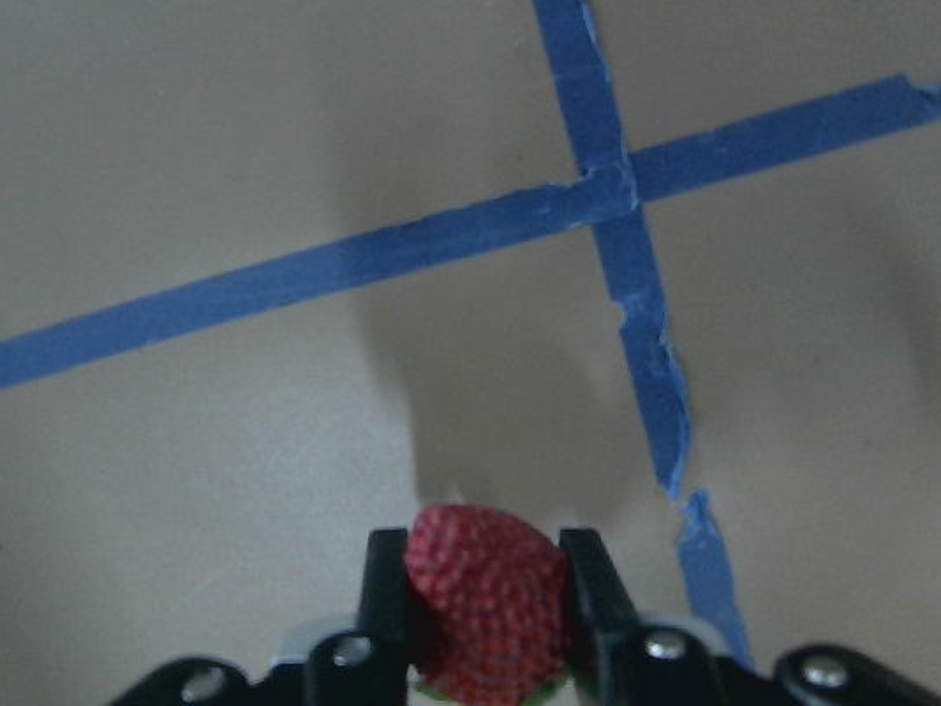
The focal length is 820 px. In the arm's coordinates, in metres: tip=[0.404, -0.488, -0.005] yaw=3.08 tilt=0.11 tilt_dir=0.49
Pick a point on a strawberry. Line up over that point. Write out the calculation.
Strawberry: pixel (487, 574)
Going straight down, the gripper lands at: (484, 580)
Gap right in the image ≈ 0.001 m
Gap up in the image ≈ 0.014 m
Image right, in the arm's axes = (cos(yaw), sin(yaw)) = (cos(3.08), sin(3.08)) = (-0.998, 0.062)
Image up, in the arm's axes = (-sin(yaw), cos(yaw)) = (-0.062, -0.998)
Move = gap right · image right + gap up · image up = 0.001 · (-0.998, 0.062) + 0.014 · (-0.062, -0.998) = (-0.002, -0.014) m
New position = tip + move = (0.404, -0.488) + (-0.002, -0.014) = (0.402, -0.502) m
Distance to move = √((-0.002)² + (-0.014)²) = 0.014 m
Lined up before moving (within 0.02 m)? 0.014 < 0.02, so yes
